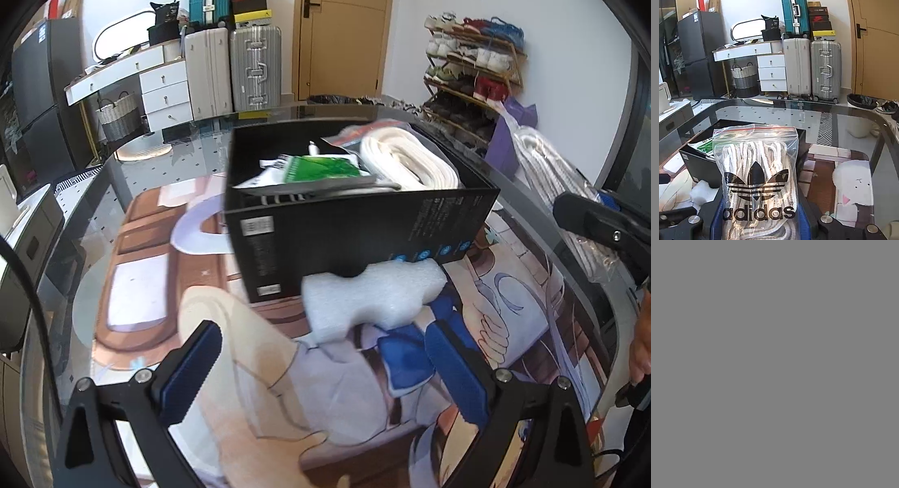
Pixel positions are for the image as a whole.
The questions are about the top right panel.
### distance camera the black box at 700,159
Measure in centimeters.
roughly 20.1 centimeters

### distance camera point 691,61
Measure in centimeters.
roughly 209.0 centimeters

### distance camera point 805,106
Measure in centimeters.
roughly 59.3 centimeters

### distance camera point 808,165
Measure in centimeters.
roughly 28.5 centimeters

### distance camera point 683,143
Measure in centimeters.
roughly 38.2 centimeters

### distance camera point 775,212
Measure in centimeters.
roughly 8.5 centimeters

